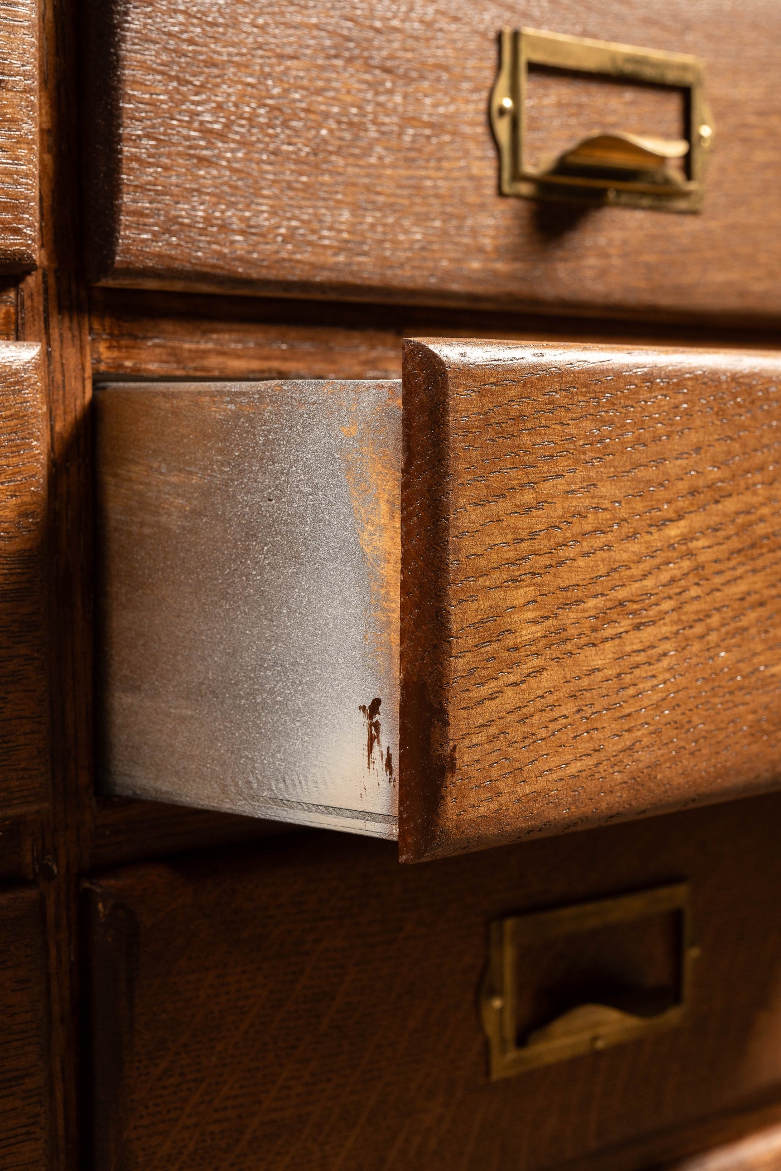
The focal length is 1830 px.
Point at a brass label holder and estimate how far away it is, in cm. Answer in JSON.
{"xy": [601, 150], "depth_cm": 49.5}
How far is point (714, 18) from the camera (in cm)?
54.0
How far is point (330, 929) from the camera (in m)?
0.49
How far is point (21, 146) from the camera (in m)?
0.43
